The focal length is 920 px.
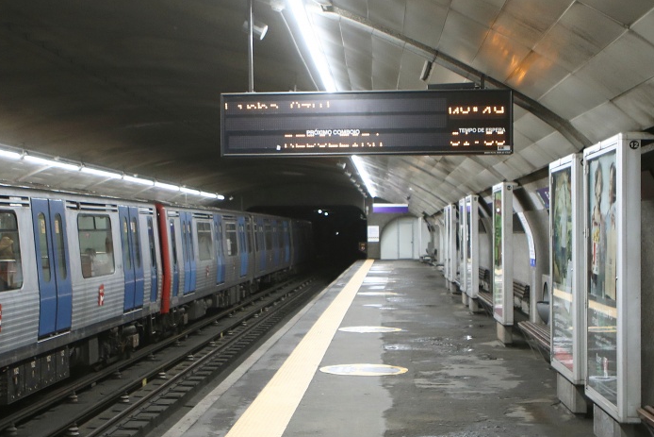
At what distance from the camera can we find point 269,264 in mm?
29695

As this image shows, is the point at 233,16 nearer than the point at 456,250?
Yes

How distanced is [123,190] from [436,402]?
26509mm

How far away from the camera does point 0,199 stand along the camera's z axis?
352 inches

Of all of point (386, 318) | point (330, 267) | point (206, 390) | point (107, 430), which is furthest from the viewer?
point (330, 267)

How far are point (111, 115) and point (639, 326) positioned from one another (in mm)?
17275

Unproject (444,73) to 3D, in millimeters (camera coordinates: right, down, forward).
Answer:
(1401, -1720, 11046)

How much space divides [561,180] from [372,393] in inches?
108

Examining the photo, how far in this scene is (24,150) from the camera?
75.9 ft

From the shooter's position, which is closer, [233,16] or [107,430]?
[107,430]

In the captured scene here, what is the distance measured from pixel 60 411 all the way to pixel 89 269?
220 cm

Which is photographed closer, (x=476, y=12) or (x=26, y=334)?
(x=476, y=12)

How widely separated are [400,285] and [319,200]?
857 inches

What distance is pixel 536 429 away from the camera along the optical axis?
731 cm

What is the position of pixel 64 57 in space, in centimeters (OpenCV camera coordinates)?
(-433, -264, 1534)

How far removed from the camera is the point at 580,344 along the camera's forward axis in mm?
7507

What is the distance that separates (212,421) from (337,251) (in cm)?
5051

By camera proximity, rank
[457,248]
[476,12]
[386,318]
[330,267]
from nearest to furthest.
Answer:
[476,12] → [386,318] → [457,248] → [330,267]

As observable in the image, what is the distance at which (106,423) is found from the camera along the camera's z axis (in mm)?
8806

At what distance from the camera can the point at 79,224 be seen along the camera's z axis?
11.2 meters

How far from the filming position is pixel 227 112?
9193 millimetres

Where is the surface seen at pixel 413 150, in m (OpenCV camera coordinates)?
(0.83, -0.65, 8.88)

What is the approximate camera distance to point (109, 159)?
2880 centimetres
